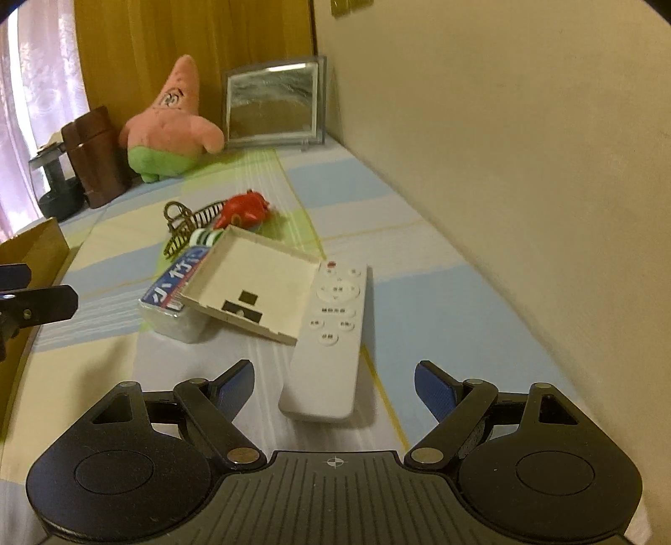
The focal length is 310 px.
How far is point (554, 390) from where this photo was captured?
0.076 metres

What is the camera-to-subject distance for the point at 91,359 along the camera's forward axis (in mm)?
211

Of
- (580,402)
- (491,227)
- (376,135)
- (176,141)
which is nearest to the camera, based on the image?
(580,402)

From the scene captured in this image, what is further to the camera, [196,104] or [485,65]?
[196,104]

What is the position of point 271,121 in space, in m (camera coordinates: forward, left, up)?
(0.521, 0.117, 0.316)

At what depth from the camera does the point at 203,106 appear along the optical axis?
0.529 meters

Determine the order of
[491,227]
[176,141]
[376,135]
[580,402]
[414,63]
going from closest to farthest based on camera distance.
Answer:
[580,402] → [491,227] → [414,63] → [376,135] → [176,141]

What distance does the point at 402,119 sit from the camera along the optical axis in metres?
0.311

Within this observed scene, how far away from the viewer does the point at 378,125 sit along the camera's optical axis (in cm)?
37.8

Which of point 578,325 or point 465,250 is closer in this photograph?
point 578,325

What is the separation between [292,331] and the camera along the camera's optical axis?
0.218 metres

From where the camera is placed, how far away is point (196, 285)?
0.214 metres

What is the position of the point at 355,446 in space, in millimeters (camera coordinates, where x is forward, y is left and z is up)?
(157, -12, -86)

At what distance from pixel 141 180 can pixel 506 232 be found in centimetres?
65.7

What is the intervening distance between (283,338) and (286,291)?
0.045m

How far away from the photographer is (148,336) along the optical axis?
0.750 feet

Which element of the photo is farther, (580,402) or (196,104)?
(196,104)

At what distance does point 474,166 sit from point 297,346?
0.195 m

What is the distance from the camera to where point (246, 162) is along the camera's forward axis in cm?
50.8

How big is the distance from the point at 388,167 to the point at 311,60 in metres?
0.282

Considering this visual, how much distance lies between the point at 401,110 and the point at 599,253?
26.3 centimetres

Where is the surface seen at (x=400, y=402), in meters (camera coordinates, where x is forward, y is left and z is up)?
(0.175, -0.039, -0.067)

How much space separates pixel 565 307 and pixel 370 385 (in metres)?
0.139
